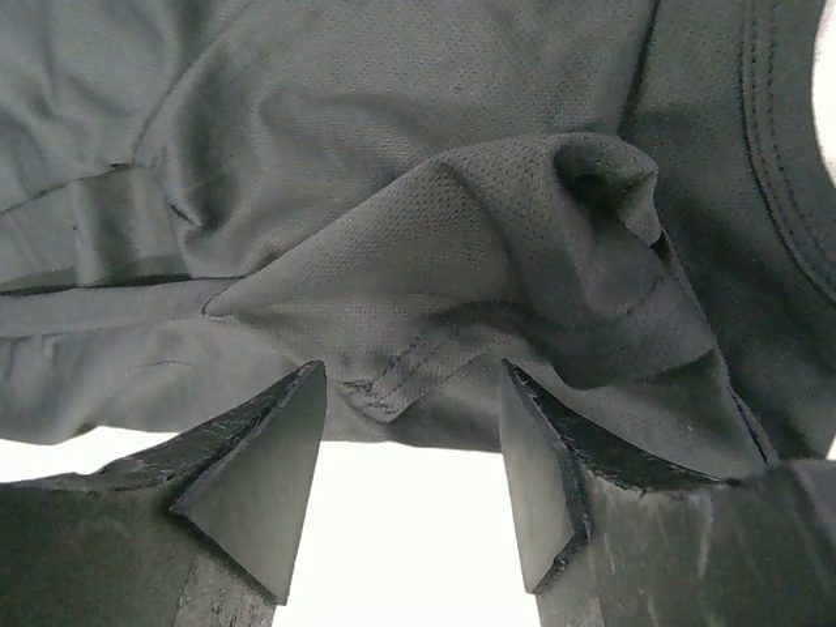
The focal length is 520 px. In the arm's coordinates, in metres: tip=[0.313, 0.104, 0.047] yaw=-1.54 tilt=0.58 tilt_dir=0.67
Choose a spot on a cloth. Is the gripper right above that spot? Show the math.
Cloth: pixel (408, 195)
Spot straight below the gripper: (436, 343)
Gap right in the picture ~ 0.003 m
Gap up in the picture ~ 0.053 m
Picture right, in the arm's axes = (cos(yaw), sin(yaw)) = (cos(-1.54), sin(-1.54)) = (0.031, -1.000)
Picture up, in the arm's axes = (-sin(yaw), cos(yaw)) = (1.000, 0.031)
Move = gap right * picture right + gap up * picture up = 0.003 * (0.031, -1.000) + 0.053 * (1.000, 0.031) = (0.053, -0.001) m
Target = tip + move = (0.313, 0.104) + (0.053, -0.001) = (0.366, 0.103) m
Distance to move = sqrt(0.053**2 + (-0.001)**2) = 0.053 m
Lined up (within 0.02 m)? 0.053 >= 0.02, so no
